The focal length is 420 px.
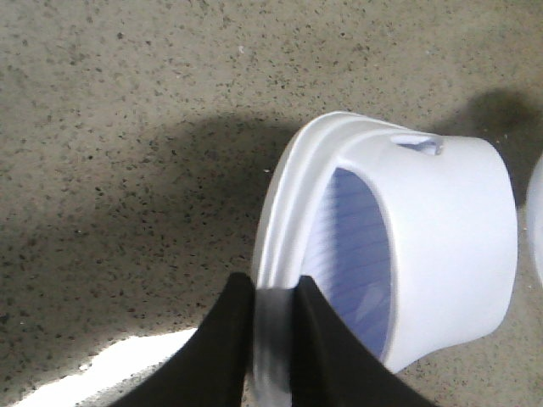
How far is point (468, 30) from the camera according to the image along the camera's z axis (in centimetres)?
38.5

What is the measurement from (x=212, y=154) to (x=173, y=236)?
4.9 cm

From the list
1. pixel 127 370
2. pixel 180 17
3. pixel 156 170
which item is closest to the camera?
pixel 127 370

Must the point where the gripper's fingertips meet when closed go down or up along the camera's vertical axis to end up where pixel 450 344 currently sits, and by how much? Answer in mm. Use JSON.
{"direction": "down", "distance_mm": 26}

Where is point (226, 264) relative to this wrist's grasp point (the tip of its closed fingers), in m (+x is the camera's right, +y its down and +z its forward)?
(-0.024, 0.009, 0.107)

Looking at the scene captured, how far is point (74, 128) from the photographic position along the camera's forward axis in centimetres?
19.4

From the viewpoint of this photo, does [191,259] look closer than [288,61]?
Yes

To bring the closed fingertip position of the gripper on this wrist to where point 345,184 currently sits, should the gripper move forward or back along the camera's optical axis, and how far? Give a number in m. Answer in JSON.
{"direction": "forward", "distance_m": 0.019}

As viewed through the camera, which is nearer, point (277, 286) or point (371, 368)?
point (371, 368)

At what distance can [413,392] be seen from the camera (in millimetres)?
65

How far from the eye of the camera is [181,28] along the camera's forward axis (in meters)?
0.231

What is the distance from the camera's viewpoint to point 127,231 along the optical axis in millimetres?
199

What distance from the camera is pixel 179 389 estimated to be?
64mm

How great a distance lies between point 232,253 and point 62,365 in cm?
9.1

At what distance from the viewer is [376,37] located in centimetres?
31.6

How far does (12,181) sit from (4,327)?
6.0 cm

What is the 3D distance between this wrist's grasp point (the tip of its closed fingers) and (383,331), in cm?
4.1

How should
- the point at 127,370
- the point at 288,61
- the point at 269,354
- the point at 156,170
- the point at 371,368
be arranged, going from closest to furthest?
the point at 371,368, the point at 269,354, the point at 127,370, the point at 156,170, the point at 288,61

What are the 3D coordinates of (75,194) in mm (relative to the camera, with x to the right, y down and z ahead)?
(-89, 4, 190)

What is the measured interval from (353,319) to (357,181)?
46 mm

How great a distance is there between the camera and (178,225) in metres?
0.213

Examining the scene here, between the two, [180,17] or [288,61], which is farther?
[288,61]

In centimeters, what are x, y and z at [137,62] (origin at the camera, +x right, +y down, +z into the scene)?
(-6.9, -6.3, 21.5)

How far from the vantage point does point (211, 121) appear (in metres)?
0.232

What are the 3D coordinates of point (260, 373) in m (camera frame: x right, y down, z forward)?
(-0.003, 0.047, 0.105)

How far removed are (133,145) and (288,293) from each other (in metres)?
0.134

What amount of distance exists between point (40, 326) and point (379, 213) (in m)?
0.146
